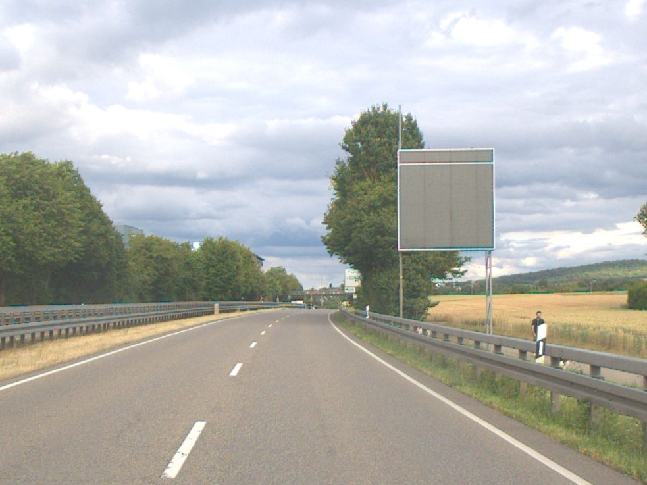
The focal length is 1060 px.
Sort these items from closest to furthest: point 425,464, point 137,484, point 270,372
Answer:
1. point 137,484
2. point 425,464
3. point 270,372

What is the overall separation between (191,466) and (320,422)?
3.82m

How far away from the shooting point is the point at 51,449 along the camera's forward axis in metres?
10.3

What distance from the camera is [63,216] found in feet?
251

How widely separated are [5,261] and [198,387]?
55472mm

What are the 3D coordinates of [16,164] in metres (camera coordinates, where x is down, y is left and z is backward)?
(-5.20, 21.66, -74.75)

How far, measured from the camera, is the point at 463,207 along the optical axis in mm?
39939

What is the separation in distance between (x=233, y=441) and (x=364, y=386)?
24.6 ft

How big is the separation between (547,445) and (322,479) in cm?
332

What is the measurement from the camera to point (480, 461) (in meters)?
9.94

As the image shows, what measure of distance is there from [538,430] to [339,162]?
5540 centimetres

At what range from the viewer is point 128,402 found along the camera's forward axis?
15.1 meters

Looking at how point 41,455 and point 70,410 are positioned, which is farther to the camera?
point 70,410

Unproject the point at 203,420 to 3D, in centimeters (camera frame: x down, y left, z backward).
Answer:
(209, 148, -1296)

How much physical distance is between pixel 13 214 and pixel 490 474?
6492cm

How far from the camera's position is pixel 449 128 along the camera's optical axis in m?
40.0

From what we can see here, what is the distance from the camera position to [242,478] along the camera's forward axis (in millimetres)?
8943

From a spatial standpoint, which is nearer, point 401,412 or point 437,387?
point 401,412

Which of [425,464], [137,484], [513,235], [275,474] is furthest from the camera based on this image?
[513,235]

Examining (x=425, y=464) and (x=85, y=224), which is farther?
(x=85, y=224)

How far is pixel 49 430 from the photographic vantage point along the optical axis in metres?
11.9

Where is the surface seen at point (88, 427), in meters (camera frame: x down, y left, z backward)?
(2.04, 2.72, -12.19)

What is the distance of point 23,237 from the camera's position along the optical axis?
230 ft
